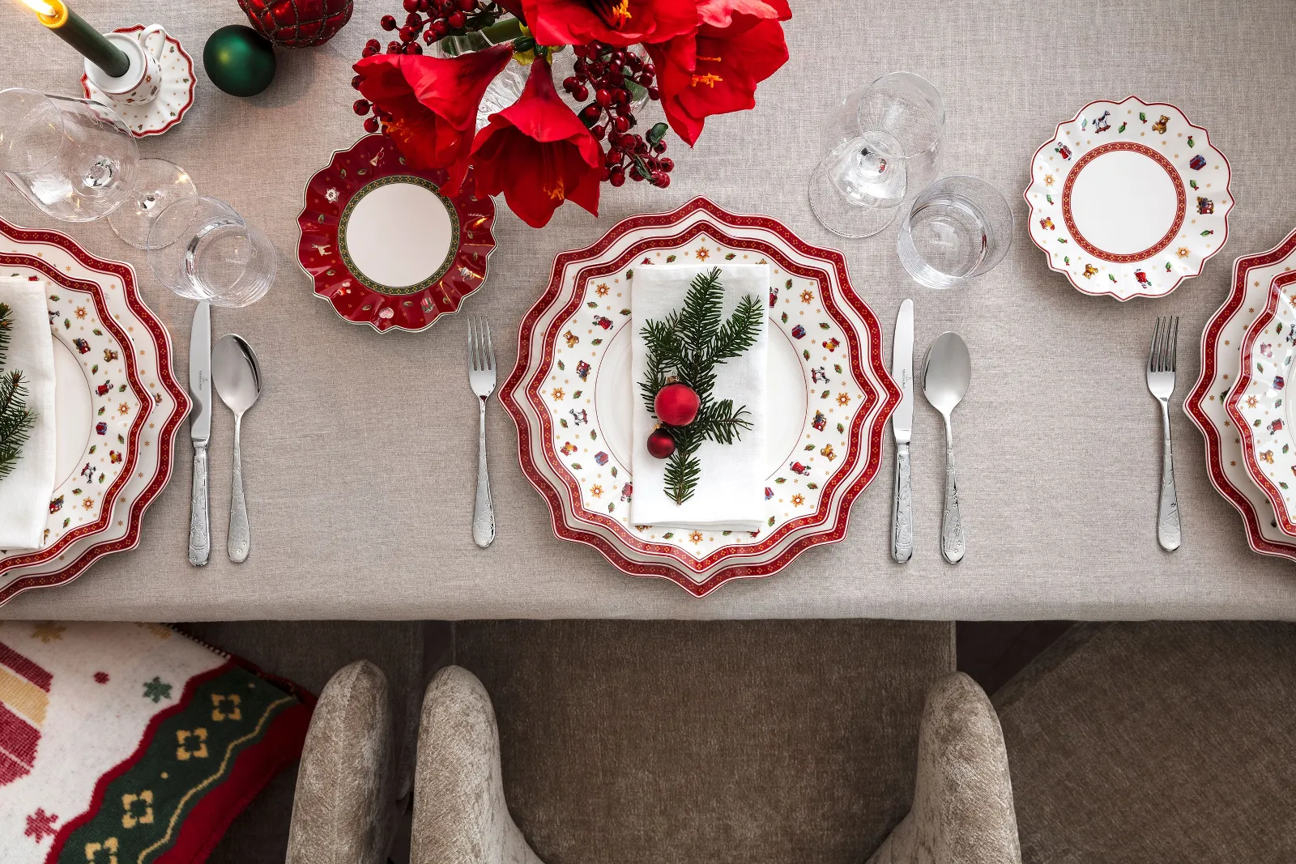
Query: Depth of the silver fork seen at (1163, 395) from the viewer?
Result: 86.8 centimetres
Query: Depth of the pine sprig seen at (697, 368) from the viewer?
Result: 84.8 centimetres
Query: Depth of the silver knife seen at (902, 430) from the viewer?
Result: 85.5 centimetres
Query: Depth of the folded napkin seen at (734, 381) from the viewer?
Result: 85.3 centimetres
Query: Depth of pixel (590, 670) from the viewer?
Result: 108.7 centimetres
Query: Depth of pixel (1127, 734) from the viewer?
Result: 107.7 centimetres
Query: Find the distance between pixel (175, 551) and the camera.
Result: 86.6 centimetres
